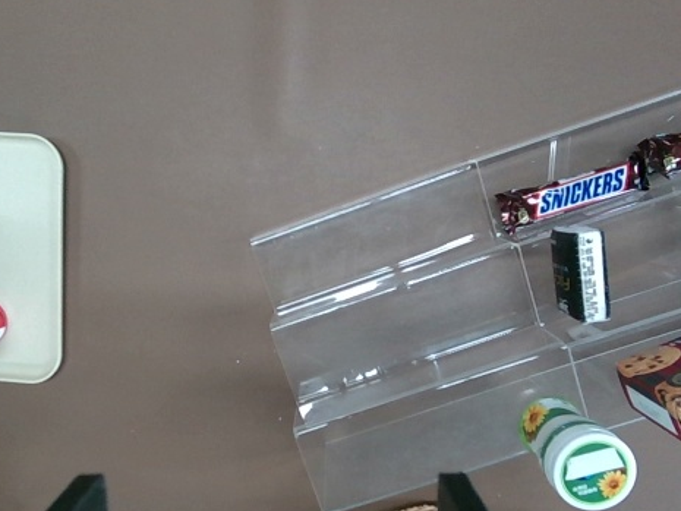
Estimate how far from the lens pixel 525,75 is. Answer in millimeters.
It's 576 mm away.
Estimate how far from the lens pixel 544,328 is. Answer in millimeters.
Its depth is about 584 mm.
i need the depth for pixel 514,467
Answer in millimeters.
Pixel 514,467 sits about 614 mm away.
